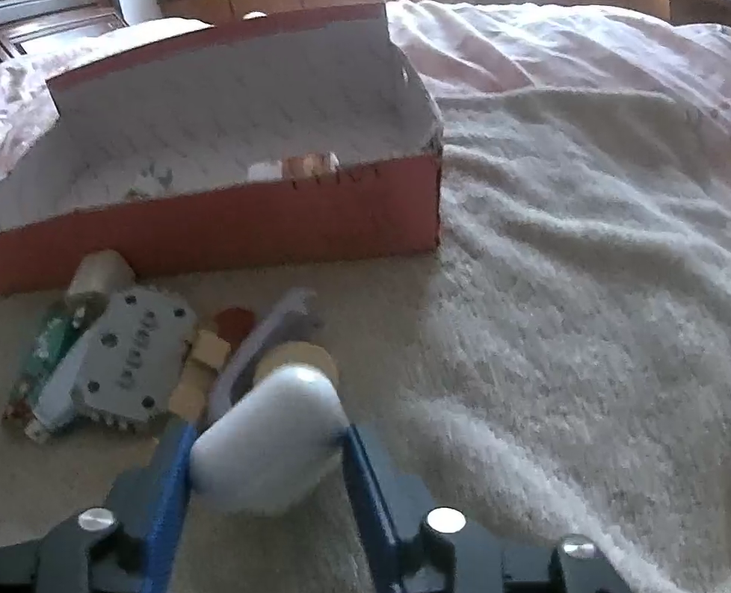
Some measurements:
Is the white rounded plastic case seen at x=270, y=440 less than 8 in away from where the picture was taken?
yes

Find the distance between the surface at x=402, y=248 and the white rounded plastic case seen at x=270, y=440.
5.3 in

Which is farther out, the surface at x=51, y=421 or the surface at x=402, y=248?
the surface at x=402, y=248

